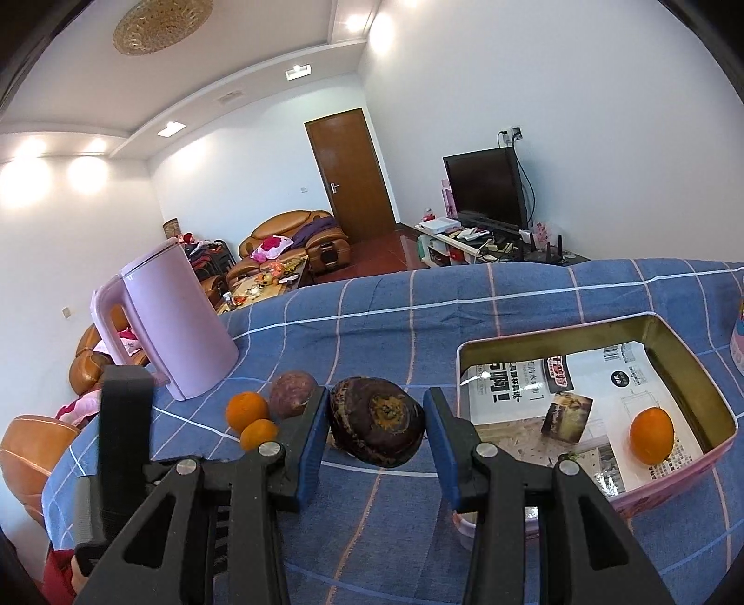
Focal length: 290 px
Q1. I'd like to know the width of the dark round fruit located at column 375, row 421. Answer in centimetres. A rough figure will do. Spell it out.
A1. four centimetres

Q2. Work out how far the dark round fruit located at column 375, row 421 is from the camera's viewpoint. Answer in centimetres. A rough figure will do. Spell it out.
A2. ten centimetres

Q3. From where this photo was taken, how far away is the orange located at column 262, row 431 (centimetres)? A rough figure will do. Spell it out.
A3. twenty-two centimetres

